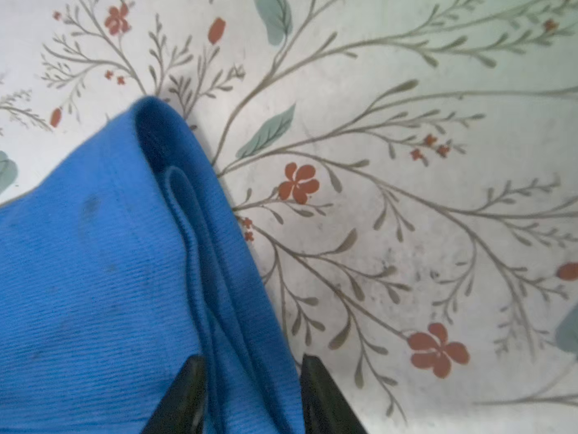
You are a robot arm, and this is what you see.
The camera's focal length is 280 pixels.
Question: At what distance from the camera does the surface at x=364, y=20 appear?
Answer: About 10.7 centimeters

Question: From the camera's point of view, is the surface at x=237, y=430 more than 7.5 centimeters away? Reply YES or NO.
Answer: YES

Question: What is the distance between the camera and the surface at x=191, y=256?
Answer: About 10.2 centimeters

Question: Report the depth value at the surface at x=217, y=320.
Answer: About 10.8 centimeters

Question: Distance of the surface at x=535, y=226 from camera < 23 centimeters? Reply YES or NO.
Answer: YES

